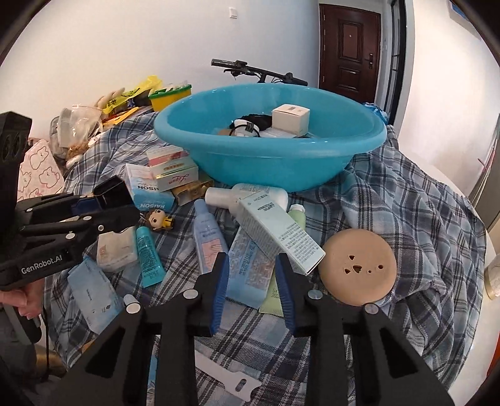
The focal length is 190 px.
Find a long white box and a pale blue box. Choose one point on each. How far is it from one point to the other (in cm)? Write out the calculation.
Long white box: pixel (281, 235), depth ≈ 14.3 cm
Pale blue box: pixel (250, 265), depth ≈ 15.1 cm
Offset in the image plane ≈ 3.5 cm
Depth offset = 15.1 - 14.3 = 0.8 cm
Total distance = sqrt(offset in the image plane^2 + depth offset^2) = sqrt(3.5^2 + 0.8^2) = 3.6 cm
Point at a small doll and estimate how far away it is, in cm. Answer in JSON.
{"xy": [159, 220], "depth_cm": 20.4}
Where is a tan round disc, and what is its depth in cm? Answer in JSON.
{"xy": [359, 265], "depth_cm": 14.6}
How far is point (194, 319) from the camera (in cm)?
6.4
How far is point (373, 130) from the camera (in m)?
0.181
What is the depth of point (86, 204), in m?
0.129
